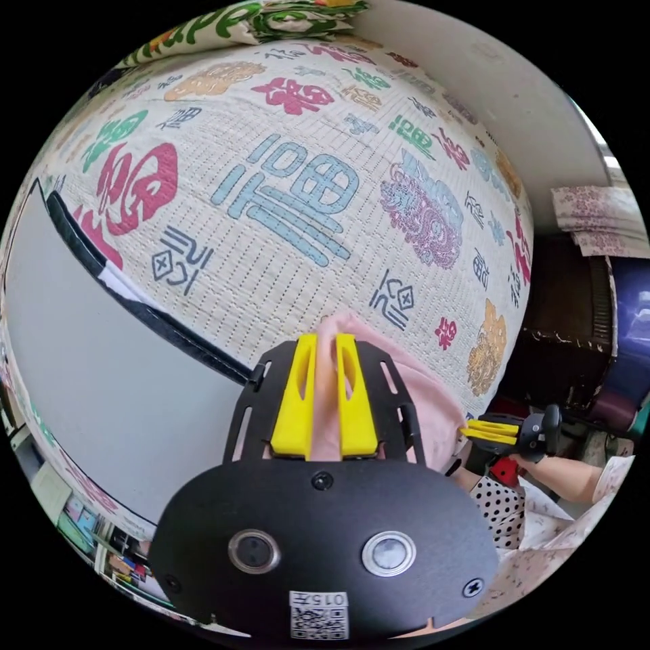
Question: I'd like the distance from the camera to pixel (x=192, y=354). Give it in centimeters. Tell me briefly.
Answer: Roughly 13.1 cm.

Question: Which object lies further away from the lens, pixel (x=256, y=349) or pixel (x=472, y=376)? Tell me briefly.
Answer: Pixel (x=472, y=376) sits farther back.

Question: Depth of pixel (x=493, y=277) from the viewer (centimeters)? Tell me briefly.
Answer: It's 25.7 cm away.

Question: What's the camera's distance to pixel (x=393, y=320) (centimeters)? Tell me briefly.
Answer: I'd estimate 18.8 cm.

